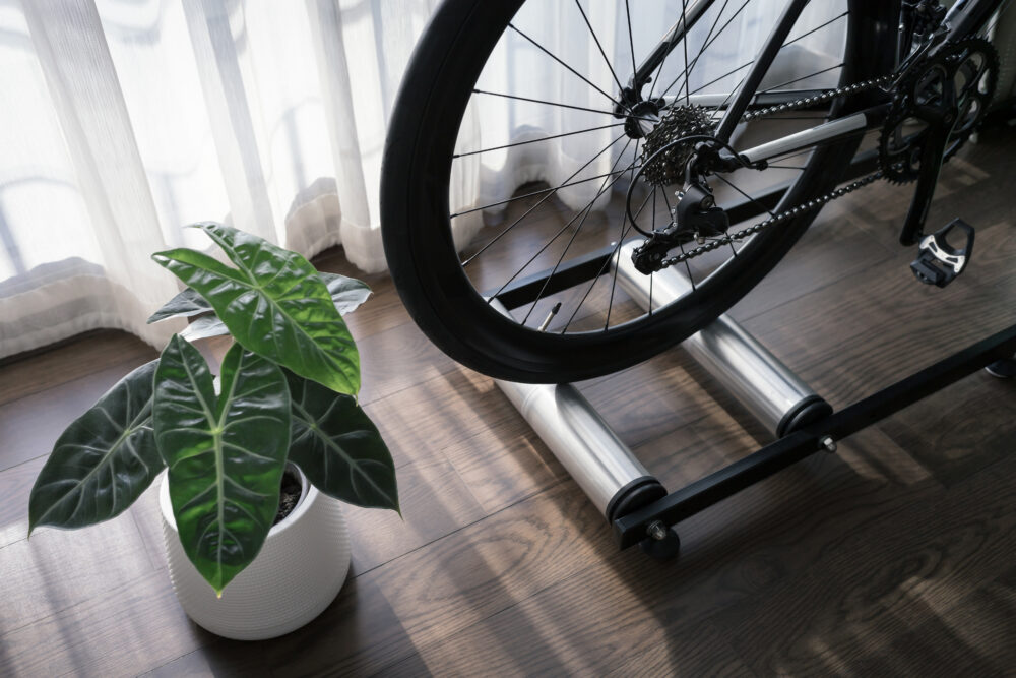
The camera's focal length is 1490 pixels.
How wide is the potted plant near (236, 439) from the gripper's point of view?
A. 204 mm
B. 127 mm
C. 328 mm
C
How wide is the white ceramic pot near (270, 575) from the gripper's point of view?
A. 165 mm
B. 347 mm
A
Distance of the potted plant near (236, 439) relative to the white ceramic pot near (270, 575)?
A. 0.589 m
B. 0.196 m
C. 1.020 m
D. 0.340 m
B
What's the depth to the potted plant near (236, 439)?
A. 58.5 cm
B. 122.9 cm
B
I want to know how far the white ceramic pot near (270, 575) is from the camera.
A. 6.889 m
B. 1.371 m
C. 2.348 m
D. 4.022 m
B
